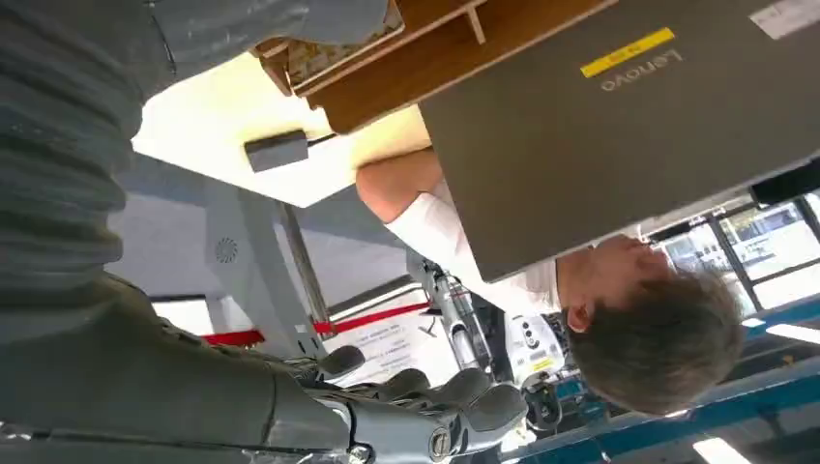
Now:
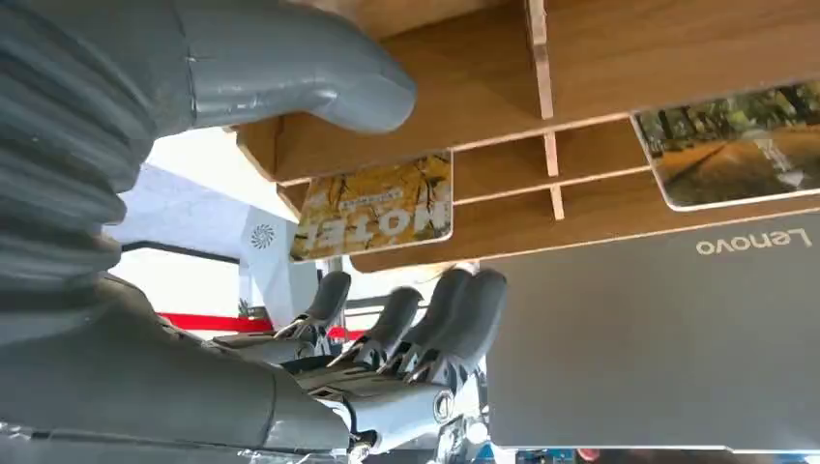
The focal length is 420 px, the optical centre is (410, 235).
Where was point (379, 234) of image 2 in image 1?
moved
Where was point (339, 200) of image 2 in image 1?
moved
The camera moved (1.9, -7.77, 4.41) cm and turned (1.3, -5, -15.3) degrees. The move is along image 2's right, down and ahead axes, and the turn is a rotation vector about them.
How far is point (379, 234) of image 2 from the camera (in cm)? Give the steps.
Same point in image 1: it moved, so can't triangulate
Estimated depth ≈ 13.2 cm
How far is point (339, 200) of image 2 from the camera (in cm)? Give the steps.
Same point in image 1: it moved, so can't triangulate
Estimated depth ≈ 14.9 cm
